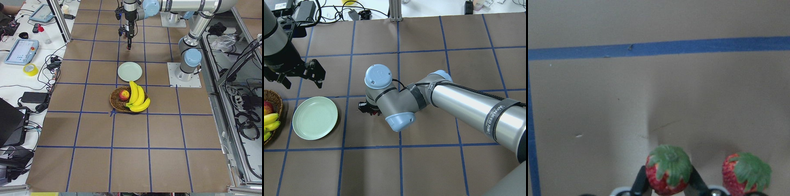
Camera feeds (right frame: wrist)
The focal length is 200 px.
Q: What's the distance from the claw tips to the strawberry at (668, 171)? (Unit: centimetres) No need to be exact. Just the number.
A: 4
